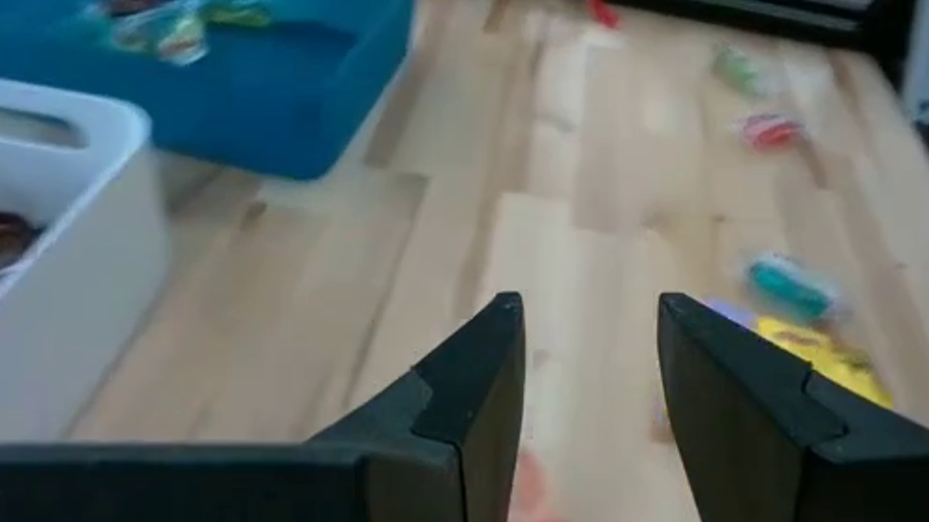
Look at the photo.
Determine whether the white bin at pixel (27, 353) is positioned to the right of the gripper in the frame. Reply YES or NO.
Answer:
NO
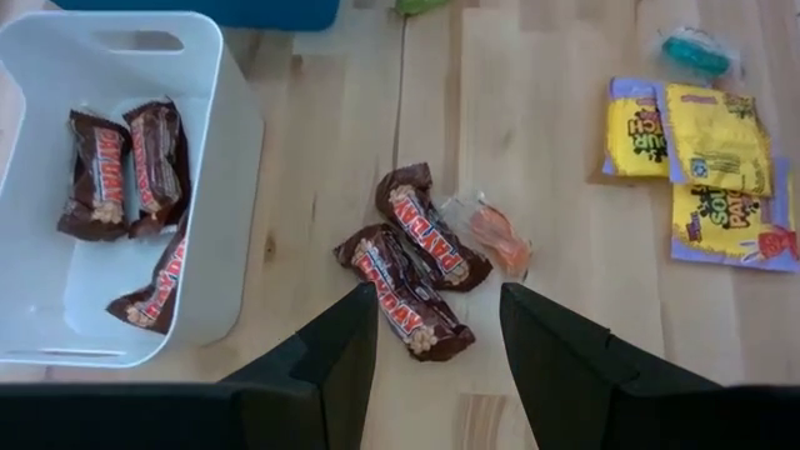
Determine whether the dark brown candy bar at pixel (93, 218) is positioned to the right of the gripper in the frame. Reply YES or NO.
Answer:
NO
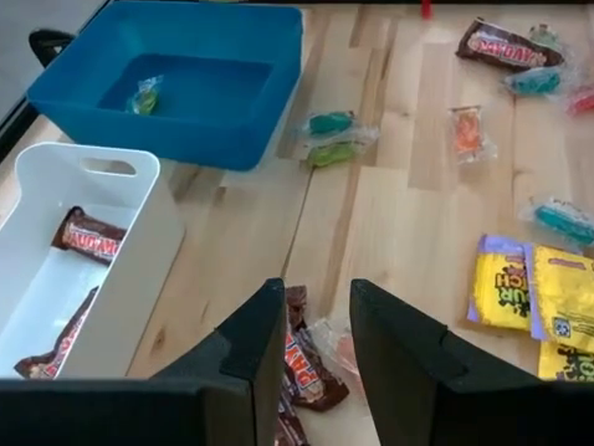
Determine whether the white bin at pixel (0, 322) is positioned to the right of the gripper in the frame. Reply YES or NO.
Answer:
NO
